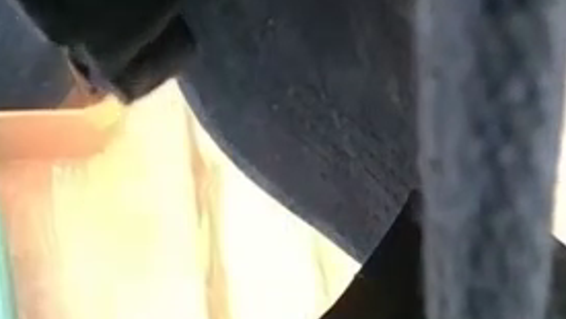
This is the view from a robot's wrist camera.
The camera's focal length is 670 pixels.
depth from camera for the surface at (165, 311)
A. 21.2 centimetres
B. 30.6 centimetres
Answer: B
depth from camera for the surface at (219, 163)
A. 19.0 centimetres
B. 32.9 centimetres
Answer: B
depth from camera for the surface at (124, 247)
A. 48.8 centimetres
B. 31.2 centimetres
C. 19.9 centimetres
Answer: B
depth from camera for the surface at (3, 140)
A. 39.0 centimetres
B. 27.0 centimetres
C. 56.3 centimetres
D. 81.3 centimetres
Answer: B
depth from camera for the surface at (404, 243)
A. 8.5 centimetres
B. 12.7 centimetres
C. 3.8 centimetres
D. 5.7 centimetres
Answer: A
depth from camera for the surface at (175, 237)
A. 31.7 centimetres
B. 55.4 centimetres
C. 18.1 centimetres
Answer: A
